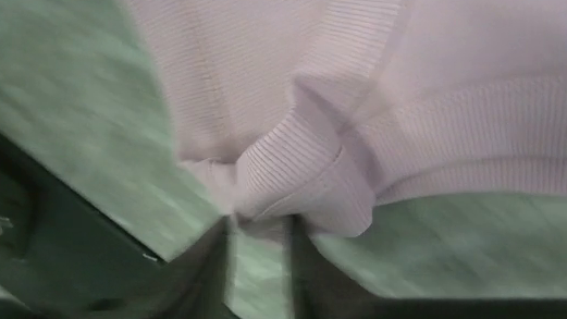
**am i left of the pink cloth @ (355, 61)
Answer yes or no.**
yes

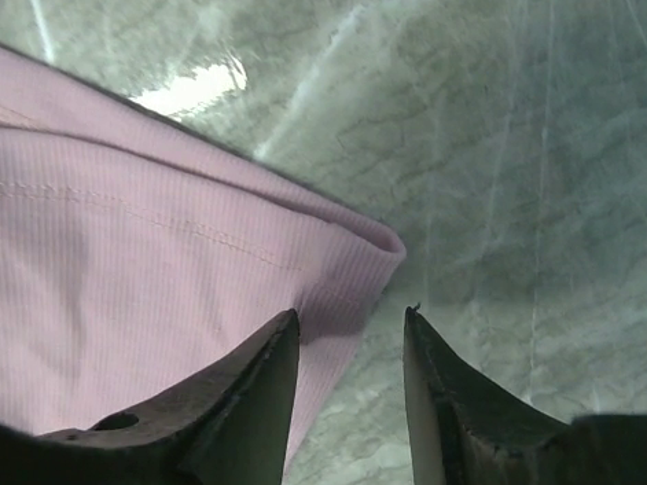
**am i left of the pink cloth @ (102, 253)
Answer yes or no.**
no

